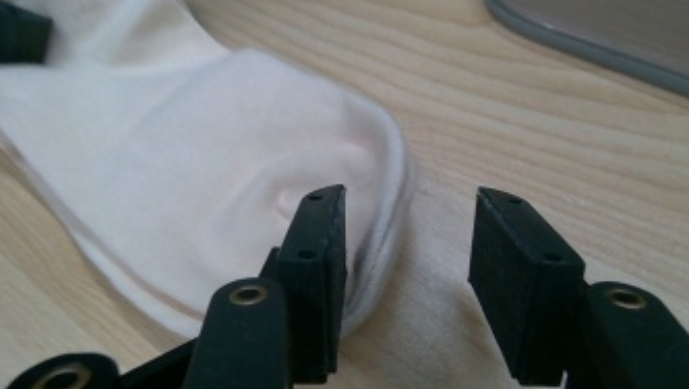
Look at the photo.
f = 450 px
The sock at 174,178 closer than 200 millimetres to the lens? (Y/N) Y
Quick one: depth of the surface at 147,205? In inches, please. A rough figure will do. The depth is 5 inches.
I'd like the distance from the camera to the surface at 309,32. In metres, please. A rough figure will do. It's roughly 0.18 metres from the lens.
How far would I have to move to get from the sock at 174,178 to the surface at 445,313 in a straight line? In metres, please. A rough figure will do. It comes to 0.08 metres.
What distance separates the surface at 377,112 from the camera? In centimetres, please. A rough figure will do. Roughly 12 centimetres from the viewpoint.
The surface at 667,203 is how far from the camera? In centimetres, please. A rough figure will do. About 12 centimetres from the camera.
